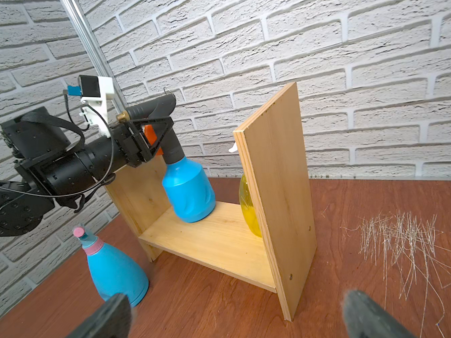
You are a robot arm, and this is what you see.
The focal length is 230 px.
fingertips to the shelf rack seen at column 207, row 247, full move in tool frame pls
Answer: 0.064 metres to the left, 0.218 metres down and 0.268 metres forward
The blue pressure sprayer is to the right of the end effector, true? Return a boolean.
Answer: false
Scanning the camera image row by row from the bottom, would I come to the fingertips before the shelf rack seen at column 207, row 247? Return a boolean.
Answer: true
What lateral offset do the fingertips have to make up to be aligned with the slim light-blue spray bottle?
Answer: 0.239 metres to the left
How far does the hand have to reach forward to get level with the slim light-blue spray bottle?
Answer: 0.243 metres
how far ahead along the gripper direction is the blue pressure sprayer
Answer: 0.335 metres
